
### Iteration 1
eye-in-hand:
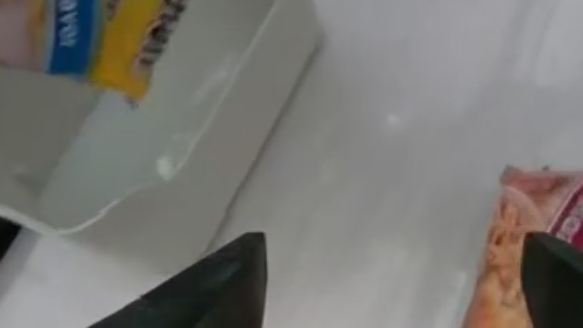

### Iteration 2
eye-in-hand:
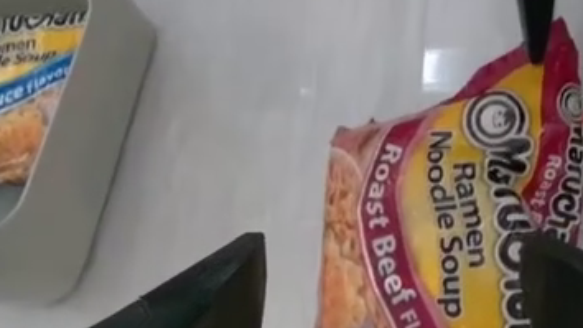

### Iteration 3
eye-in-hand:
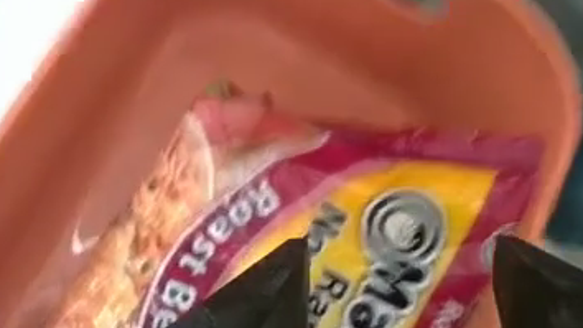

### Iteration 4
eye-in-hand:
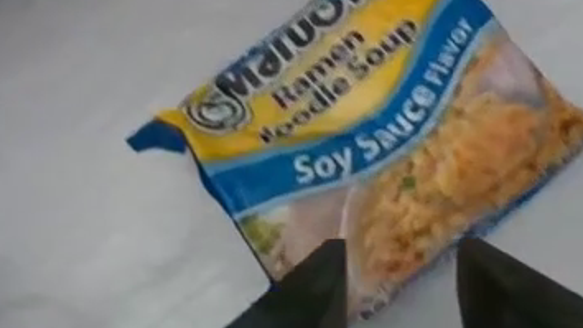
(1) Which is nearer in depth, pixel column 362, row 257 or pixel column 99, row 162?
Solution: pixel column 362, row 257
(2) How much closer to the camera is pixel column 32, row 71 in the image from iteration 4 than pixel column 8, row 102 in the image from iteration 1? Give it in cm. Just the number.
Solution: 6.9
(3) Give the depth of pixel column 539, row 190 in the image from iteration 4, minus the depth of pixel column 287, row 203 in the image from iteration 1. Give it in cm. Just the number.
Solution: -8.5
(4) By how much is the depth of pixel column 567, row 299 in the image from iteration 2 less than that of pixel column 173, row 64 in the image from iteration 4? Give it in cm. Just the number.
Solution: 14.1
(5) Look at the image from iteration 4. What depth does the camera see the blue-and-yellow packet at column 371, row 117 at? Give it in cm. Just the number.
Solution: 17.5
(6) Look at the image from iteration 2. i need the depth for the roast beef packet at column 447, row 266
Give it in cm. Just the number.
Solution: 17.8
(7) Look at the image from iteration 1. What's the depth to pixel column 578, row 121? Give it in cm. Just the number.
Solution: 24.3
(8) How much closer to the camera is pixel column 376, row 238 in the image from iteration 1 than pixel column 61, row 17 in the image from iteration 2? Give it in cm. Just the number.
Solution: 5.9
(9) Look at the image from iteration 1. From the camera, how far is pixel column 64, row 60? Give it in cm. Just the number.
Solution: 18.0
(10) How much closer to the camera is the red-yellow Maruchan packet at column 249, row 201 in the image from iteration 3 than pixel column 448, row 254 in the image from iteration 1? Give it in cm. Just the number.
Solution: 7.8
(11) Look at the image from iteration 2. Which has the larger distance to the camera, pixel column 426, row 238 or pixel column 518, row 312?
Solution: pixel column 426, row 238
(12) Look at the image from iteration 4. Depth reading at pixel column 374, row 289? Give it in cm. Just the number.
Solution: 16.9
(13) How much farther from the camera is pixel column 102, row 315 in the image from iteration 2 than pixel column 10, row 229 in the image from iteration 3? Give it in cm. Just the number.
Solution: 9.9
